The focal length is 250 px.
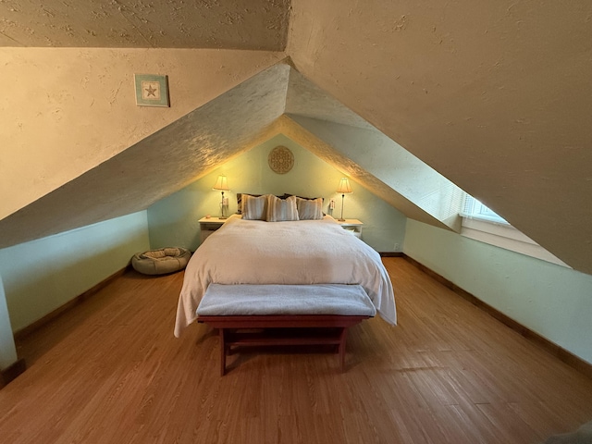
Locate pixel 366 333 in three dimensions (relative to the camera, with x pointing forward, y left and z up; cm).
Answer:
(204, -59, -93)

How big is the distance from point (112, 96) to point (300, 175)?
286 cm

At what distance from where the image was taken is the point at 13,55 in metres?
1.11

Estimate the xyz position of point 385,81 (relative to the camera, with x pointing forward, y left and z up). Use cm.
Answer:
(95, -34, 54)

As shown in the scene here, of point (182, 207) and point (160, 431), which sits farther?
point (182, 207)

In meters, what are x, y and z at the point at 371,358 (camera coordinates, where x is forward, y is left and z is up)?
(1.76, -0.54, -0.98)

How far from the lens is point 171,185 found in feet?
9.17

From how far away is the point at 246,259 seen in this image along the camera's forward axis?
187 centimetres

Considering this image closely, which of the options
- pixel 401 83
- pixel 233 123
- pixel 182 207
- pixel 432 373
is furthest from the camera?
pixel 182 207

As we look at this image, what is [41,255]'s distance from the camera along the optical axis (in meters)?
1.98

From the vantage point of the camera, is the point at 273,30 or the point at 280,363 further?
the point at 280,363

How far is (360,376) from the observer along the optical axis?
1.59 metres

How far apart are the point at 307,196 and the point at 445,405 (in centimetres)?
300

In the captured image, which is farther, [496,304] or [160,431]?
[496,304]

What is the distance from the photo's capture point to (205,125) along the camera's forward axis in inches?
64.6

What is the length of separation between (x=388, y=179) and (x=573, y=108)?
88.2 inches

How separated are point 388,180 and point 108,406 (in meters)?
2.90

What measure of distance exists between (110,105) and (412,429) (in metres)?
2.22

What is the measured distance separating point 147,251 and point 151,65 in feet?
9.31

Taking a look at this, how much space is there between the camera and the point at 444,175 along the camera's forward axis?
140 centimetres

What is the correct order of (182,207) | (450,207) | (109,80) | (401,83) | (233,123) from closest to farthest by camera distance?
(401,83) → (109,80) → (233,123) → (450,207) → (182,207)

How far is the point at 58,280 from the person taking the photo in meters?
2.15

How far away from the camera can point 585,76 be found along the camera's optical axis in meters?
0.48
